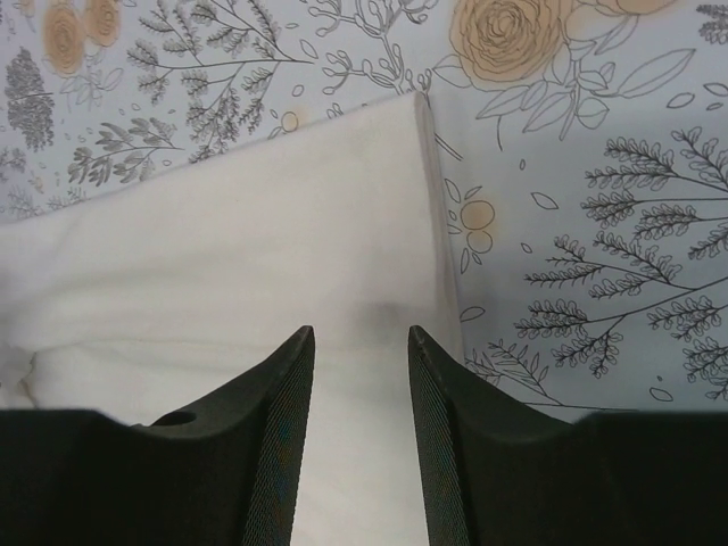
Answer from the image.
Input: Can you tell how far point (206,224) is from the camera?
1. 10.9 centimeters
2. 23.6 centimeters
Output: 2
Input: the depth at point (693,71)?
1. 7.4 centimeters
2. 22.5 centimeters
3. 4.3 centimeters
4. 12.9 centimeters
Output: 4
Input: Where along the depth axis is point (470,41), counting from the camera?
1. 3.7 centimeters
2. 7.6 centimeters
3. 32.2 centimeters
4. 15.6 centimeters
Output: 4
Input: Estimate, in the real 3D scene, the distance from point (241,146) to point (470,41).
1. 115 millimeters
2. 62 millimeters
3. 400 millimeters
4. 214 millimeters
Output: 1
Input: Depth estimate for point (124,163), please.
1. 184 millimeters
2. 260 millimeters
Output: 2
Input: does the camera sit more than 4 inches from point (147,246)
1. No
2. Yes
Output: 2
